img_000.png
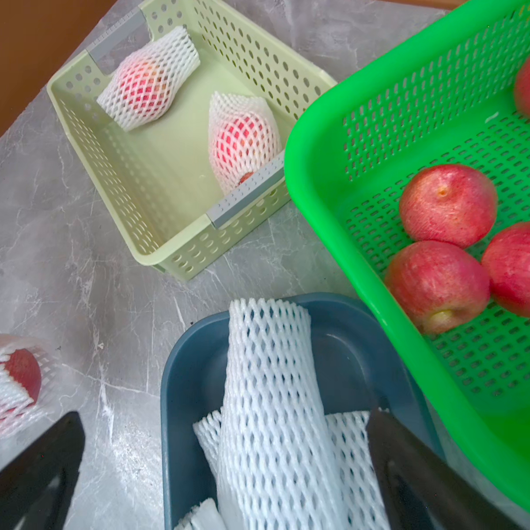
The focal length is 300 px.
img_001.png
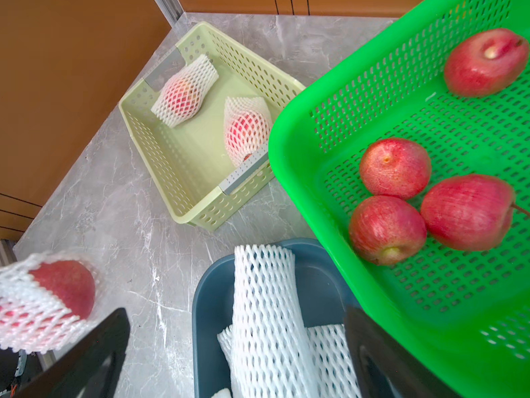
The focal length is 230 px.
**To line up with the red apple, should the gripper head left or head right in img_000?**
Right

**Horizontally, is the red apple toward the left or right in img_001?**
Right

